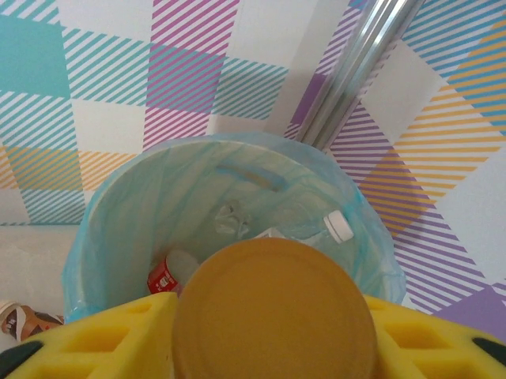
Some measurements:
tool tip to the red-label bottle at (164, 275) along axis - 17.2 cm.
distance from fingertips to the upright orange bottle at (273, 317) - 2.9 cm.
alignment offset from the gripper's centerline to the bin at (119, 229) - 11.3 cm to the left, then 7.5 cm down.
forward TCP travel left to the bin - 15.5 cm.
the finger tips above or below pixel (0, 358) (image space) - Above.
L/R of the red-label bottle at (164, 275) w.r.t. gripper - Left.
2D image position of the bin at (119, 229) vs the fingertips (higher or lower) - Higher.
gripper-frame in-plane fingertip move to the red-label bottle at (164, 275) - 8.7 cm to the left, then 14.0 cm down.
